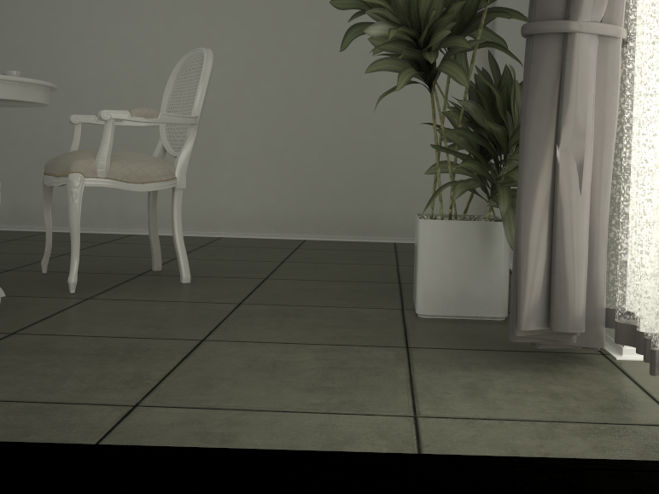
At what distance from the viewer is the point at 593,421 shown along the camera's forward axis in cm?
166

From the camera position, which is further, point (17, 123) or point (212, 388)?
point (17, 123)

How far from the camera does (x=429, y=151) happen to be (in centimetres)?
514

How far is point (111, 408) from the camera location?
1705 millimetres

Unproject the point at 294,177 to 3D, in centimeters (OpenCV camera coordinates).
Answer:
(-25, -48, 523)

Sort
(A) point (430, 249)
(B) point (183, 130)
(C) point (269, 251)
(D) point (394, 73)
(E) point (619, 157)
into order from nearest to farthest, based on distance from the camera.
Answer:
(E) point (619, 157), (A) point (430, 249), (B) point (183, 130), (C) point (269, 251), (D) point (394, 73)

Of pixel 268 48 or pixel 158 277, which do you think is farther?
pixel 268 48

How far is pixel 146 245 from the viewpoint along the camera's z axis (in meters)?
4.72

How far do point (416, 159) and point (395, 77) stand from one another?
582 millimetres

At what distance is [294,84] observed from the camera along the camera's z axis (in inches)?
203

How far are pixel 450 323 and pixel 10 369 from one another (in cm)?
139

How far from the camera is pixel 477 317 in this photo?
2.70 m

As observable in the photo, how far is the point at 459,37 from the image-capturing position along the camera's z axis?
8.13 feet

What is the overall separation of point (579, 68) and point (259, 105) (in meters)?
3.49

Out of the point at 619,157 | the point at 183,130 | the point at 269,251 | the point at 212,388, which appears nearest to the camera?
the point at 212,388

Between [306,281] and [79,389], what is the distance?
1.70 metres

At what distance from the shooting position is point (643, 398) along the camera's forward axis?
1825 millimetres

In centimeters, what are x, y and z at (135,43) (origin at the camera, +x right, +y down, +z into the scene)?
(-135, -141, 521)

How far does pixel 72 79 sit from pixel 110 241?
125 cm

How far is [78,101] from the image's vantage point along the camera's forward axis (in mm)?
5283

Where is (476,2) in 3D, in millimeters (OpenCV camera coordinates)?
(578, -958, 2874)

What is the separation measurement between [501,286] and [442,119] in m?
0.63

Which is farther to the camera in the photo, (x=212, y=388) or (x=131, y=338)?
(x=131, y=338)
